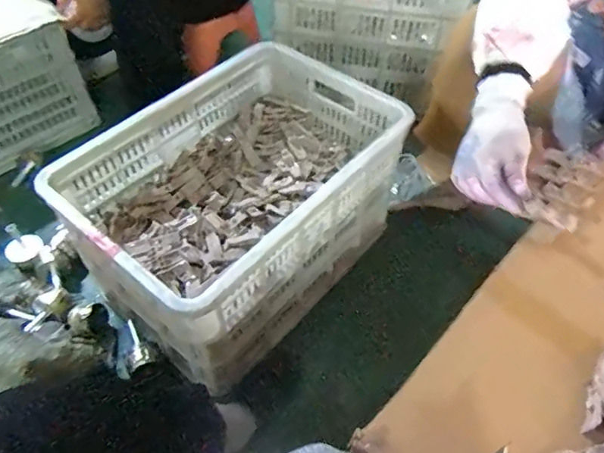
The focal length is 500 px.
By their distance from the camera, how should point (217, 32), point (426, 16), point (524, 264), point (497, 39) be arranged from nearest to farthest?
point (524, 264)
point (497, 39)
point (426, 16)
point (217, 32)

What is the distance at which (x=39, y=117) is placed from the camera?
127.7 centimetres

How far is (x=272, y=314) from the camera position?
0.841 metres

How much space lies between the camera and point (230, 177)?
1018 millimetres

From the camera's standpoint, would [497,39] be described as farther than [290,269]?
No

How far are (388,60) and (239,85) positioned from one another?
0.446m

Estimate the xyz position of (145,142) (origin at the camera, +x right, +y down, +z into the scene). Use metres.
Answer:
(-0.273, -0.146, 0.871)

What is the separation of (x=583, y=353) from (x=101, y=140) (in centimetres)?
76.6

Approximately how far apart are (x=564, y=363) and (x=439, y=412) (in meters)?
0.153

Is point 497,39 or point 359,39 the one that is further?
point 359,39

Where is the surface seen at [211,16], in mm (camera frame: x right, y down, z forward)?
(-249, -581, 1375)

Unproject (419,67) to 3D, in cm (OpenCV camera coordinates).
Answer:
(29.6, -40.1, 125.4)

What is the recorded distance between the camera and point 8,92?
1157 mm

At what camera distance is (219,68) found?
96.8 cm

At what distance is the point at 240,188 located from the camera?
103.6 cm

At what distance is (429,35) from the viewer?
3.895ft

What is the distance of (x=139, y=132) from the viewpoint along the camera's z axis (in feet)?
2.845

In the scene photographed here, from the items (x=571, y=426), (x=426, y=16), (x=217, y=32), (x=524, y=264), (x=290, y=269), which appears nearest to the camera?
(x=571, y=426)

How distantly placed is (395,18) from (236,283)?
2.677 ft

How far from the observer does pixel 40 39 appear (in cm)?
116.3

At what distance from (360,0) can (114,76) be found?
2.225ft

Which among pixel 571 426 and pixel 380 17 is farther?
pixel 380 17

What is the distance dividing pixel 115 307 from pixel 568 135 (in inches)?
35.56
